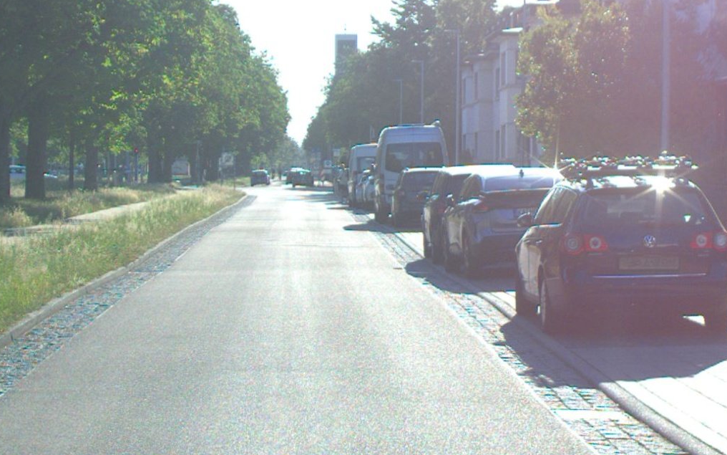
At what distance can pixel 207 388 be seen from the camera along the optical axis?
17.8 m

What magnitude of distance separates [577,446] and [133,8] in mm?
50211

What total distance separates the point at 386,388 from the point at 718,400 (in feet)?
7.96

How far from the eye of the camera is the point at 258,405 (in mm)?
16637

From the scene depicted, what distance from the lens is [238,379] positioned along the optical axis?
723 inches

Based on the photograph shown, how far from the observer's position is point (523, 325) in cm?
2491

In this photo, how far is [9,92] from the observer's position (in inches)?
2769

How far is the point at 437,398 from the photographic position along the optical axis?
17.4m

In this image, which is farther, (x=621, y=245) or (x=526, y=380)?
(x=621, y=245)

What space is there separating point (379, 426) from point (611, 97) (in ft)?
132

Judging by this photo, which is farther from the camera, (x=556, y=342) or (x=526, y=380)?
(x=556, y=342)

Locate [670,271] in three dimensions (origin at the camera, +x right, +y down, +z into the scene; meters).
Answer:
(2.77, 0.39, 22.20)

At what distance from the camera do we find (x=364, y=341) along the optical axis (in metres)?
22.2

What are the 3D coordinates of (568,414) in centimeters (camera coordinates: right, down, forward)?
(139, 126, 1663)

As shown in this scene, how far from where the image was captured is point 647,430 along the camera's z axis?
15761mm

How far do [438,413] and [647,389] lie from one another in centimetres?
228

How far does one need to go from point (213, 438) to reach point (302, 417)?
144 cm

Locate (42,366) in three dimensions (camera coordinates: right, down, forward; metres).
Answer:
(-2.64, 1.14, 20.13)

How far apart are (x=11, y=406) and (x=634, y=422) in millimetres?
4277

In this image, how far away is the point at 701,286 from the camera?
22235 mm
